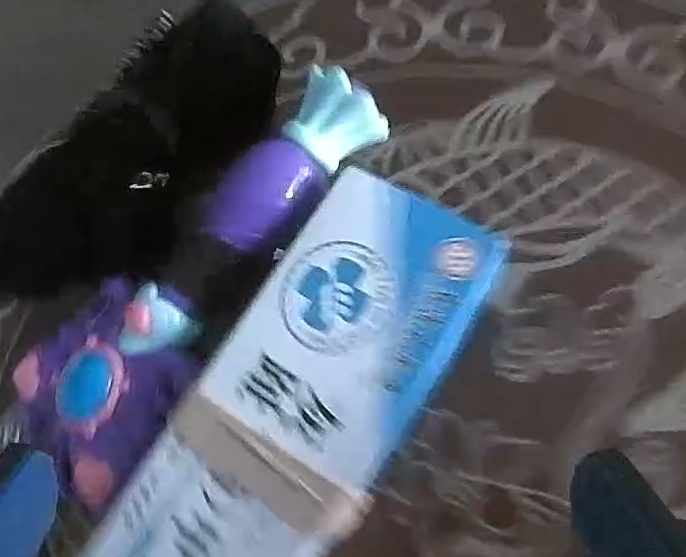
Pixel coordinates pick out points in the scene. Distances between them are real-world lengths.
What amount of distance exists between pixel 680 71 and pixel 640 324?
7.3 centimetres

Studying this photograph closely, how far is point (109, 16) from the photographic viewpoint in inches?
8.25

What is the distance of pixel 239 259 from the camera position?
131 mm

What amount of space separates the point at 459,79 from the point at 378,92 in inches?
0.87

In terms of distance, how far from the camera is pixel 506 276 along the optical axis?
0.13 meters

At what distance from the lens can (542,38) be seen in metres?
0.15

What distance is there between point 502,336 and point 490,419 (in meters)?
0.02

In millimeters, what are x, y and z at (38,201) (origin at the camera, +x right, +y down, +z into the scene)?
(-74, -19, 137)

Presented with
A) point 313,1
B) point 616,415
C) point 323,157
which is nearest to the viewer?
point 616,415

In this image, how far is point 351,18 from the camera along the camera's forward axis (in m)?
0.17

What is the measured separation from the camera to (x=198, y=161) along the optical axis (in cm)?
14.5

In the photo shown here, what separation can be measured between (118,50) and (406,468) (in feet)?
0.56

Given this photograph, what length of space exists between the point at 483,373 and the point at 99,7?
200 mm

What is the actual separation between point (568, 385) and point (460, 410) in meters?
0.02

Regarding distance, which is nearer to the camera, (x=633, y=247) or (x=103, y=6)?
(x=633, y=247)

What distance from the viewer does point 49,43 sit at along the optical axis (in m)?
0.21

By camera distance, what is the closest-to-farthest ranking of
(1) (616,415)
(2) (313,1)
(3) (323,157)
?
(1) (616,415), (3) (323,157), (2) (313,1)

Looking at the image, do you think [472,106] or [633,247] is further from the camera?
[472,106]

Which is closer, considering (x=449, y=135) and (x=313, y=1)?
(x=449, y=135)

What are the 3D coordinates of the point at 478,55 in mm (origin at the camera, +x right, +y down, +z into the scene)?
(37, -60, 157)

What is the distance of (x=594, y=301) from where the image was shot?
12.4 centimetres

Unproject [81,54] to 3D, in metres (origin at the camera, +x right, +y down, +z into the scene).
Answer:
(-0.097, -0.084, 0.205)

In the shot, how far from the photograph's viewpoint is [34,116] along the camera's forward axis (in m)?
0.20
